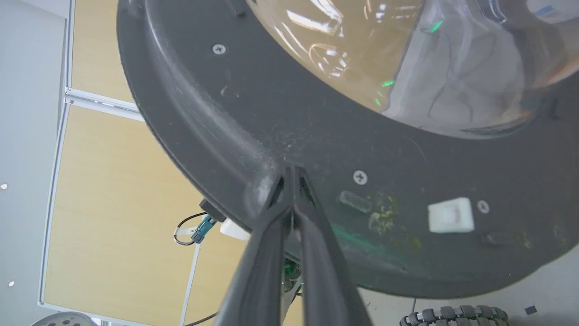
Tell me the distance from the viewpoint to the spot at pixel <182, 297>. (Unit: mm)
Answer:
The camera is 873 mm from the spot at pixel <182, 297>.
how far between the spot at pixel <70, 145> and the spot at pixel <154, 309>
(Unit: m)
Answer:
It comes to 0.721 m.
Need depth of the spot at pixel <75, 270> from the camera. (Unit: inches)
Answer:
About 32.8 in.
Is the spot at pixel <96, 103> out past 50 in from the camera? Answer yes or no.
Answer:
no
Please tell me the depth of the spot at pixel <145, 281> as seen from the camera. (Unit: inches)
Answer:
Its depth is about 33.8 in.
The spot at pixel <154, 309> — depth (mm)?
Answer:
Approximately 867 mm.
